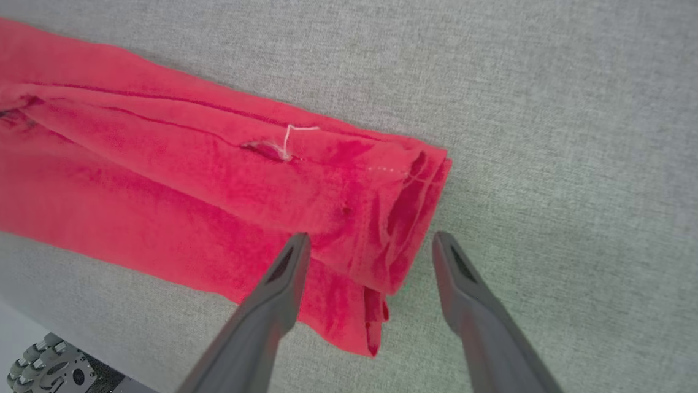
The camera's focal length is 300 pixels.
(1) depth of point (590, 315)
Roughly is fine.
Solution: Around 0.12 metres.
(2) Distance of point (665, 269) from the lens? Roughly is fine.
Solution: Somewhere near 0.11 metres.
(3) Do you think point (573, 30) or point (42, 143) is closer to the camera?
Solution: Should be point (573, 30).
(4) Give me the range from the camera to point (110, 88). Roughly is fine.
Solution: 0.16 metres or so.
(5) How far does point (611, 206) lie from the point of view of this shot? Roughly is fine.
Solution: The depth is 0.12 metres.
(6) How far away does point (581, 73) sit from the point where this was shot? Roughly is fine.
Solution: It's roughly 0.12 metres from the lens.
